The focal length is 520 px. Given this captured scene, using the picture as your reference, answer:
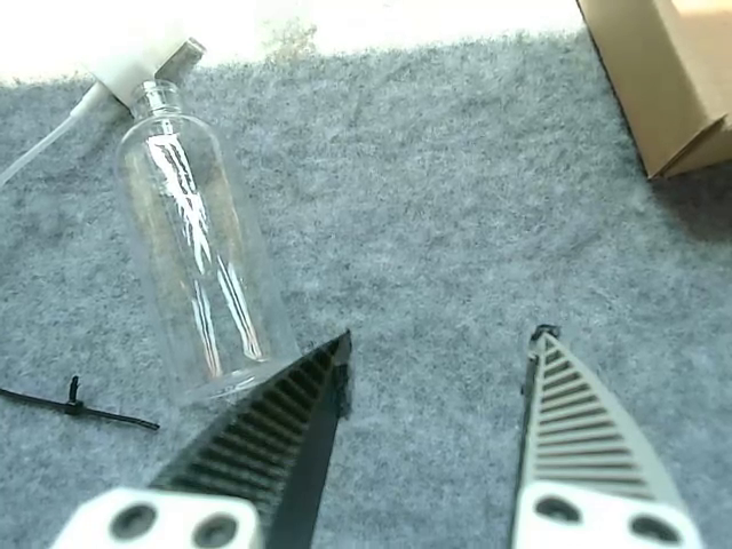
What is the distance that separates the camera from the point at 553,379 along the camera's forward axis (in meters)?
0.109

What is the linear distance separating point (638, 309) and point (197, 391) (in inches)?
6.08

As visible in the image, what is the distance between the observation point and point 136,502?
77 mm

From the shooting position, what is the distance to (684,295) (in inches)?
6.69

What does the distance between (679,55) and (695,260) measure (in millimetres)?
67

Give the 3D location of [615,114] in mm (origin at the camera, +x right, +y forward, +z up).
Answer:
(88, 183, 56)

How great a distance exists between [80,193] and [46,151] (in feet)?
0.087

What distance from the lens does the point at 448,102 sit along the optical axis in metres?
0.193

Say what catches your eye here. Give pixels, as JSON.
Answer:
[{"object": "clear bottle", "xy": [206, 269]}, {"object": "black zip tie", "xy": [74, 402]}]

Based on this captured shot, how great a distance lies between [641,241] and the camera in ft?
0.574

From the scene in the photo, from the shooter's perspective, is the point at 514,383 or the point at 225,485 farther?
the point at 514,383

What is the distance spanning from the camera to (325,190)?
19.4 cm

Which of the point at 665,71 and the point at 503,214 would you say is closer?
the point at 665,71

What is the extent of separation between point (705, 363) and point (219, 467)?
154 millimetres

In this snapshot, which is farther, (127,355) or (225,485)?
(127,355)

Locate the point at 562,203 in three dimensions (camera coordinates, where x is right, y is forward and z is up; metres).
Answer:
(0.068, 0.181, 0.025)

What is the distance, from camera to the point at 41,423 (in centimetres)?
19.2

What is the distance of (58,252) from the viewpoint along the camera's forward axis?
20.5cm
